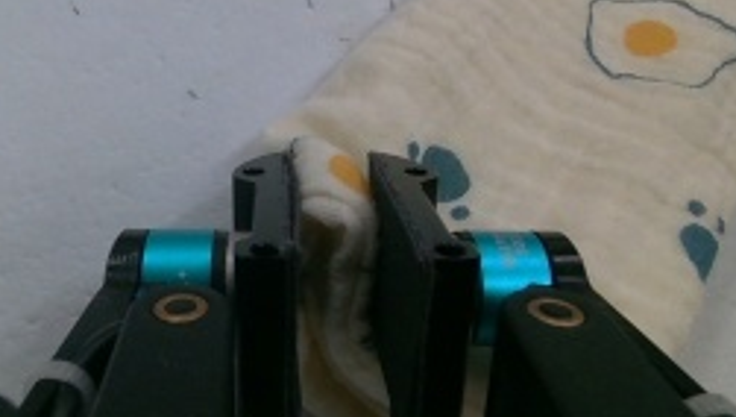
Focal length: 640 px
Input: If I'm looking through this camera, how far away is the surface at x=661, y=218? Answer in a sentence.
Output: The camera sees the surface at x=661, y=218 at a depth of 11.2 centimeters.
Input: Which of the surface at x=502, y=195 or the cloth at pixel x=584, y=48 is the shorter distance from the camera? Answer in a sentence.
Output: Between the surface at x=502, y=195 and the cloth at pixel x=584, y=48, the lens is nearest to the surface at x=502, y=195.
Input: What's the distance to the surface at x=432, y=151 from the camera position? Answer in a sentence.
Output: In camera coordinates, the surface at x=432, y=151 has a depth of 11.1 centimeters.
Input: Which is further off, the surface at x=497, y=409 or the surface at x=441, y=110? Answer in a sentence.
Output: Checking the surface at x=497, y=409 against the surface at x=441, y=110, the farther from the camera turns out to be the surface at x=441, y=110.
Input: From where this photo was taken, how far away is the surface at x=438, y=242? Answer in a sentence.
Output: The depth of the surface at x=438, y=242 is 7.8 centimeters.
Input: How far from the camera would you say the surface at x=599, y=345 is? Answer in a sentence.
Output: The distance between the lens and the surface at x=599, y=345 is 6.9 centimeters.
